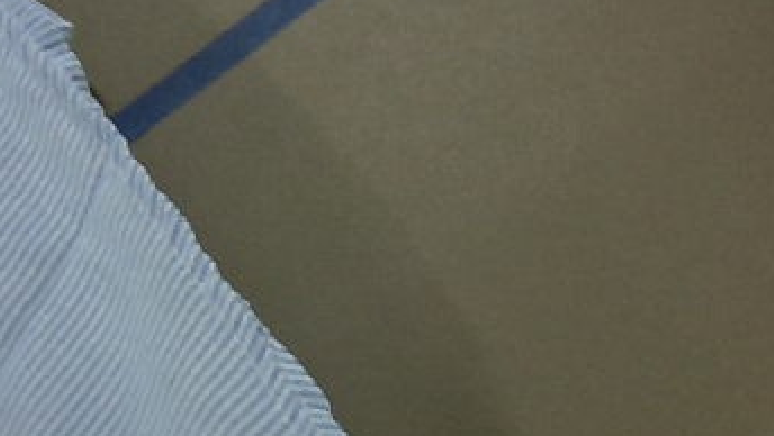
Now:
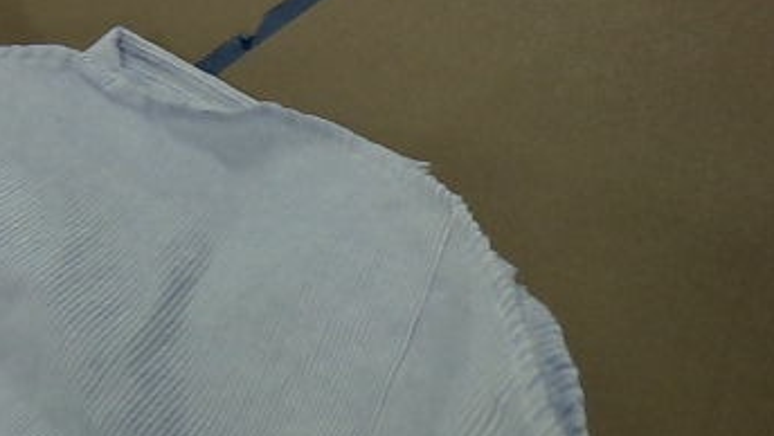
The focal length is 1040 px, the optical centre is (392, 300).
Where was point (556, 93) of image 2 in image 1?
out of view
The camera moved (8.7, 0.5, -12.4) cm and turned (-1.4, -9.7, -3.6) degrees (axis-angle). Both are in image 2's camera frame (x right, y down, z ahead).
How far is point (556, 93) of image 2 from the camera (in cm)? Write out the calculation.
Same point in image 1: out of view, so can't triangulate
Depth ≈ 33.8 cm
